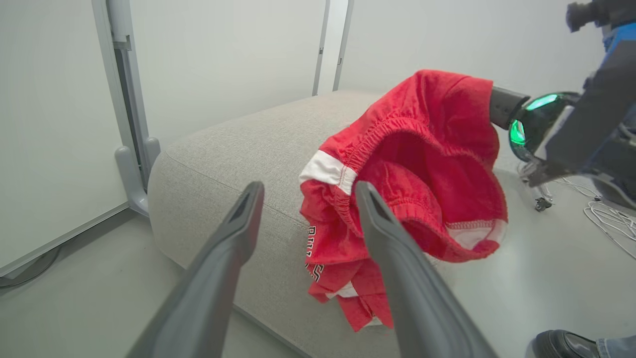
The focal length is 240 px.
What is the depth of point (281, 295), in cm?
35.1
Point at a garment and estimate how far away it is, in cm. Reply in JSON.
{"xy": [418, 147], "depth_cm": 20.5}
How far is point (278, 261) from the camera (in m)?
0.332
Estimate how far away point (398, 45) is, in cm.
127.9
